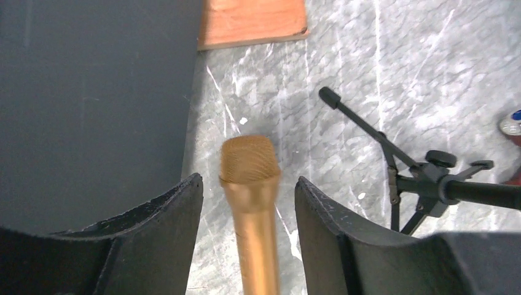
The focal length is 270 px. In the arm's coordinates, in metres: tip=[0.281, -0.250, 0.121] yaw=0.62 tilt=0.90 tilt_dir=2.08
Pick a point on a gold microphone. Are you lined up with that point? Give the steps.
Gold microphone: pixel (254, 179)
Going straight down, the gripper lands at: (244, 174)
Offset right in the image ≈ 0.007 m
Offset up in the image ≈ -0.004 m
Image right, in the arm's axes = (cos(yaw), sin(yaw)) = (cos(0.62), sin(0.62)) = (0.814, 0.581)
Image up, in the arm's axes = (-sin(yaw), cos(yaw)) = (-0.581, 0.814)
Move = offset right × image right + offset up × image up = 0.007 × (0.814, 0.581) + (-0.004) × (-0.581, 0.814) = (0.008, 0.001) m
Target = tip + move = (0.281, -0.250) + (0.008, 0.001) = (0.289, -0.249) m
Distance to move = √(0.008² + 0.001²) = 0.008 m
Lined up (within 0.02 m)? 0.008 < 0.02, so yes
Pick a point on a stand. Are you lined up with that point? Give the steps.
Stand: pixel (442, 188)
Going straight down, the gripper lands at: (244, 174)
Offset right in the image ≈ 0.144 m
Offset up in the image ≈ -0.011 m
Image right, in the arm's axes = (cos(yaw), sin(yaw)) = (cos(0.62), sin(0.62)) = (0.814, 0.581)
Image up, in the arm's axes = (-sin(yaw), cos(yaw)) = (-0.581, 0.814)
Move = offset right × image right + offset up × image up = 0.144 × (0.814, 0.581) + (-0.011) × (-0.581, 0.814) = (0.124, 0.075) m
Target = tip + move = (0.281, -0.250) + (0.124, 0.075) = (0.405, -0.175) m
Distance to move = √(0.124² + 0.075²) = 0.145 m
Lined up (within 0.02 m)? 0.145 ≥ 0.02, so no
